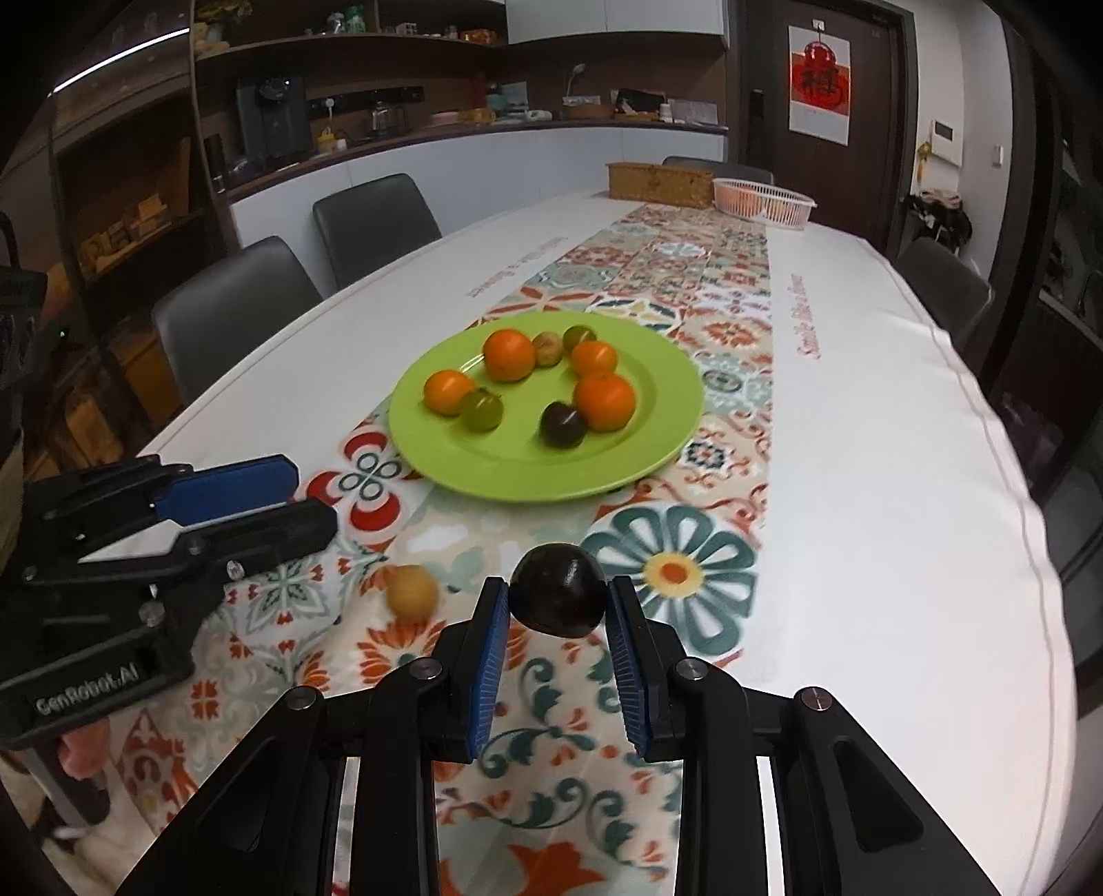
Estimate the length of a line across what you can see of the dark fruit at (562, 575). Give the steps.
Physical size ≈ 2.7 cm
Opposite edges: (547, 633), (571, 544)
Size in pixels = √((571 − 547)² + (633 − 544)²) = 92 px
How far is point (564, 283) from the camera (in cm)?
47.1
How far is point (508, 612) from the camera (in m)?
0.12
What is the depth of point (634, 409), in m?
0.28
